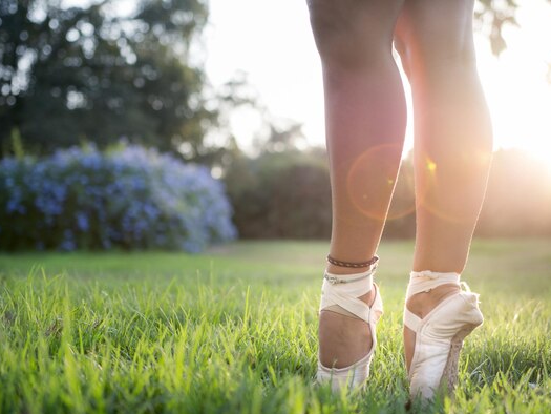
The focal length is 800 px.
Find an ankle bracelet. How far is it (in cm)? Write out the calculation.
Position in the image: (353, 263)
Edges: (327, 262), (377, 262)
Size in pixels = 377 − 327 = 50 px
Actual size ≈ 7.5 cm
Depth = focal length × actual size ÷ size in pixels = 800 × 7.5 ÷ 50 = 120.0 cm
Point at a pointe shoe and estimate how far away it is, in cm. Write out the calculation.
Position in the image: (439, 334)
Edges: (428, 399), (449, 273)
Size in pixels = √((449 − 428)² + (399 − 273)²) = 128 px
Actual size ≈ 18.9 cm
Depth = focal length × actual size ÷ size in pixels = 800 × 18.9 ÷ 128 = 118.1 cm
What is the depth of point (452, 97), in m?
1.237
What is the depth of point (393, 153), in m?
1.195
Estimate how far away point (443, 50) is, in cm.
124.0
